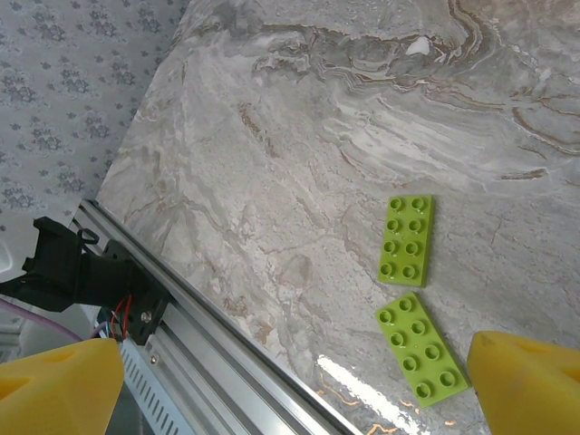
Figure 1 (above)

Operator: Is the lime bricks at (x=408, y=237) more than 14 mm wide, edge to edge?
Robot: Yes.
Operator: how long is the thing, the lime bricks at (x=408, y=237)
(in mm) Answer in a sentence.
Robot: It's about 63 mm long.
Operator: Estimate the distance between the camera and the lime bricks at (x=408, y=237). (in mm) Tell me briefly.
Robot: Somewhere near 245 mm.
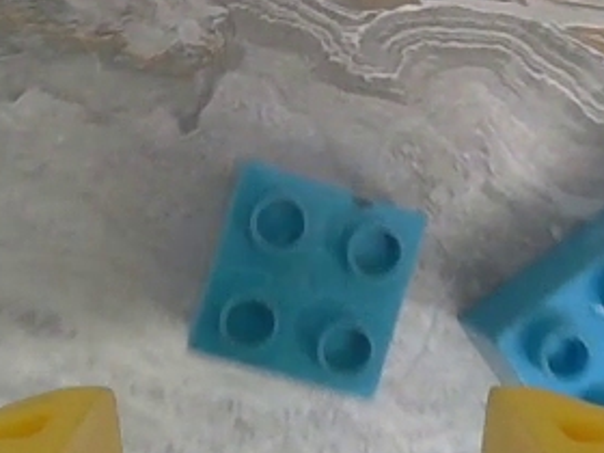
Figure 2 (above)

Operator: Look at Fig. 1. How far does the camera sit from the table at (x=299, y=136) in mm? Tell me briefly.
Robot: Close to 360 mm.
